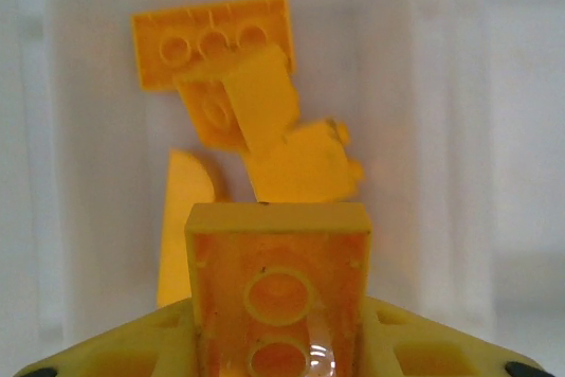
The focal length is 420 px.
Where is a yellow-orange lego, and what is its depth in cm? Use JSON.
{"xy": [177, 38], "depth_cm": 17.1}
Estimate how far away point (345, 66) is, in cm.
18.6
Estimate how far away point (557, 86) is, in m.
0.187
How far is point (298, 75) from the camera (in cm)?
18.7
